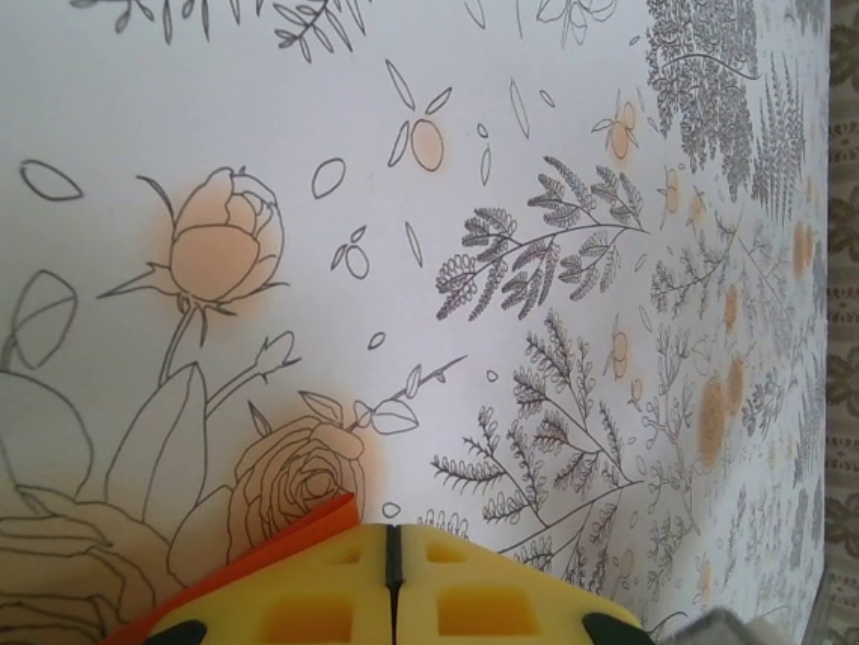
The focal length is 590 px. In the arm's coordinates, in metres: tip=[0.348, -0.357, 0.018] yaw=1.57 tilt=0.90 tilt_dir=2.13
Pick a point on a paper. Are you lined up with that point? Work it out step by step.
Paper: pixel (279, 547)
Where the gripper would land if lowered vertically: (365, 542)
Offset right in the image ≈ -0.019 m
Offset up in the image ≈ 0.005 m
Image right, in the arm's axes = (cos(yaw), sin(yaw)) = (cos(1.57), sin(1.57)) = (0.001, 1.000)
Image up, in the arm's axes = (-sin(yaw), cos(yaw)) = (-1.000, 0.001)
Move = offset right × image right + offset up × image up = -0.019 × (0.001, 1.000) + 0.005 × (-1.000, 0.001) = (-0.005, -0.019) m
Goal = tip + move = (0.348, -0.357) + (-0.005, -0.019) = (0.343, -0.376) m
Length of the move = √((-0.005)² + (-0.019)²) = 0.01965 m
Lined up (within 0.02 m)? 0.01965 < 0.02, so yes
